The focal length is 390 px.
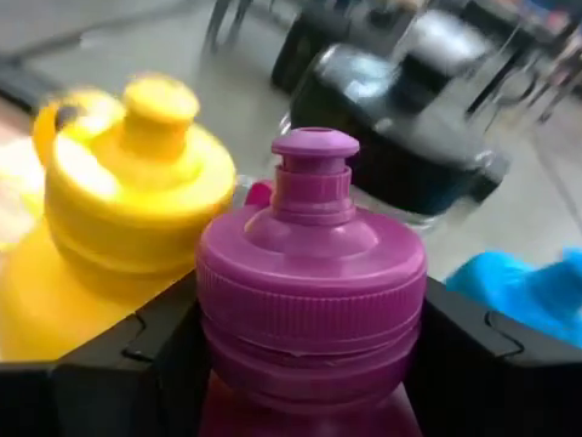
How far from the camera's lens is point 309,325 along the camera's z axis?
65mm

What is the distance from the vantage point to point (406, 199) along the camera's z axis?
11.8cm

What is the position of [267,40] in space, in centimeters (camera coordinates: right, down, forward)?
(-19.4, -143.2, 315.3)

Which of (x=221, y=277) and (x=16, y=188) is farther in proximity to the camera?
(x=16, y=188)

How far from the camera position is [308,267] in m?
0.07

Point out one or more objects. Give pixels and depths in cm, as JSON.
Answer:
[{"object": "yellow bottle", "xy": [114, 208], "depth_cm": 9.2}, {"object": "purple bottle", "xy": [311, 298], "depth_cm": 6.4}]

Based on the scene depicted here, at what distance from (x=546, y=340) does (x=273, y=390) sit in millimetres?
46

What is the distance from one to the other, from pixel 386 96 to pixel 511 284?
0.07 m

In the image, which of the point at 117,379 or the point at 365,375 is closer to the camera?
the point at 117,379

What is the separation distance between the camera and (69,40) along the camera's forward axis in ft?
6.46

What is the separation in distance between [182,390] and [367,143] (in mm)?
78

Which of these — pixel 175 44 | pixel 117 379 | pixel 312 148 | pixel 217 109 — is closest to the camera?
pixel 117 379

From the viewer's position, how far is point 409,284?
0.225ft

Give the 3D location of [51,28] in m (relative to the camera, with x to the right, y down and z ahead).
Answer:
(-1.266, -1.004, 1.990)

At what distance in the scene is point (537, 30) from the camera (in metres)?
2.44

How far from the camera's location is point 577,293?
0.12 m

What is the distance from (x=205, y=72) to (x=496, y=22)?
1.83 m

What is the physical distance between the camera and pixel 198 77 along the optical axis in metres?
2.32
